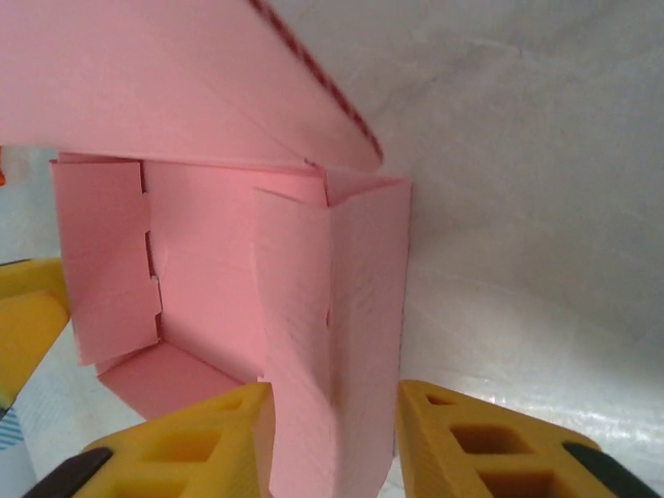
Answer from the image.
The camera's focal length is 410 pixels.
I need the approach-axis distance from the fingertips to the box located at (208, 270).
Estimated 9.5 cm.
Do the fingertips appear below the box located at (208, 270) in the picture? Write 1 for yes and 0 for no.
1.
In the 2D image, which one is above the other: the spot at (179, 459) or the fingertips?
The fingertips appear above the spot at (179, 459) in the 2D image.
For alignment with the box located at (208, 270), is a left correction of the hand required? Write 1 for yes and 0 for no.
1
